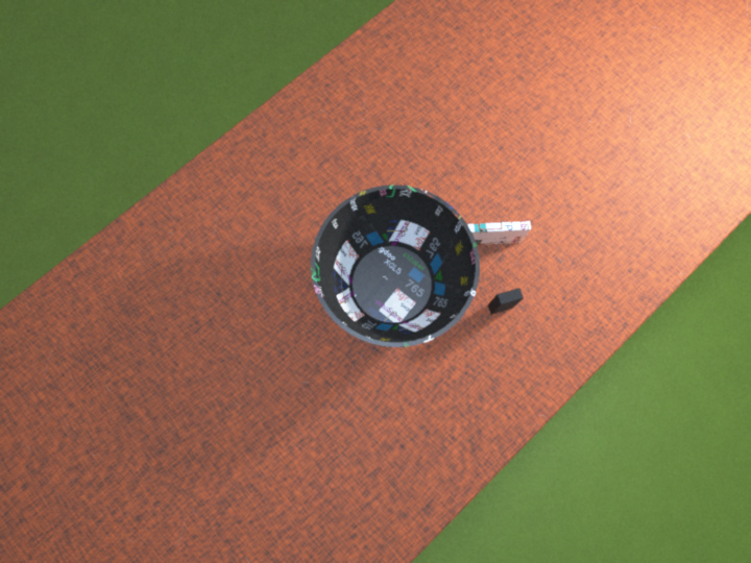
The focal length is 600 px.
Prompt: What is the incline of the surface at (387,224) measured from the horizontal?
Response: 61°.

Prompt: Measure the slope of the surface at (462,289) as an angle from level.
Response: 71°.

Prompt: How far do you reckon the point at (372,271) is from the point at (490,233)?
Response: 15.3 cm.

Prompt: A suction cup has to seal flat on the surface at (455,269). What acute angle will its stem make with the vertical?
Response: 64°.

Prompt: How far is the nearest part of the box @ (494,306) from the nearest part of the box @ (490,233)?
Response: 7.3 cm.

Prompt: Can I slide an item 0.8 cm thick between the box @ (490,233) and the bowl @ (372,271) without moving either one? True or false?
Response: True.

